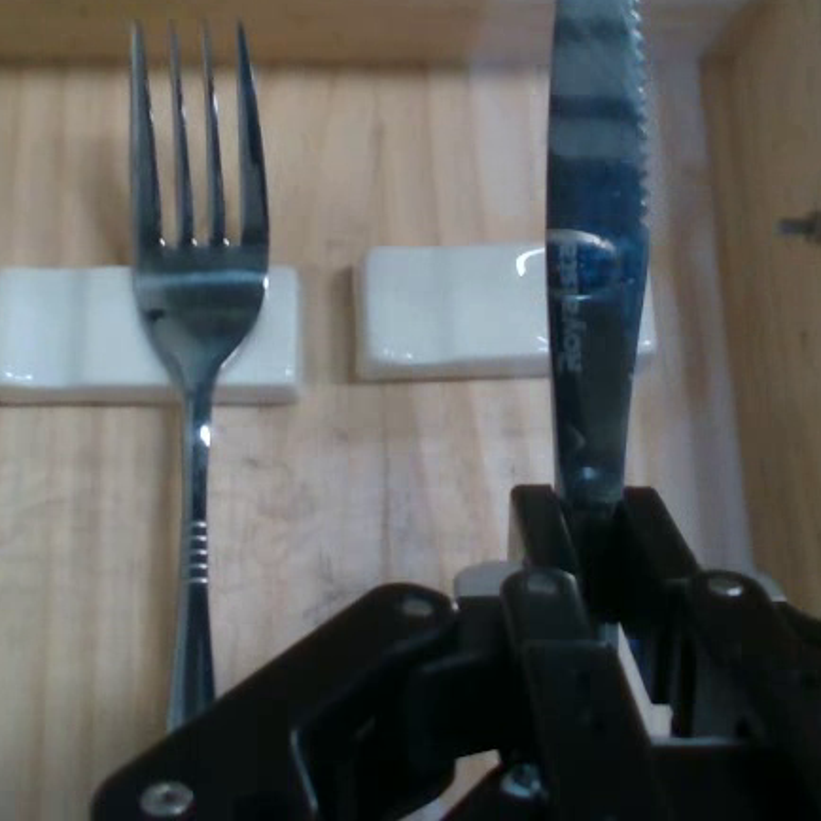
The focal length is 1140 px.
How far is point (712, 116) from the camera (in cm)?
31.4
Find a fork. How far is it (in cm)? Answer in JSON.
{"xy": [199, 290], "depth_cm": 27.2}
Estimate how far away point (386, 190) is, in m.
0.31
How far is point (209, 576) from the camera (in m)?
0.28
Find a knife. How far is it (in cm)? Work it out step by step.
Pixel: (598, 125)
Edges: (547, 225), (644, 225)
Size in the image = 644 - 547 = 97 px
Real size: about 1.5 cm
Distance from the camera = focal length * real size / size in the image = 1140 * 1.5 / 97 = 17.6 cm
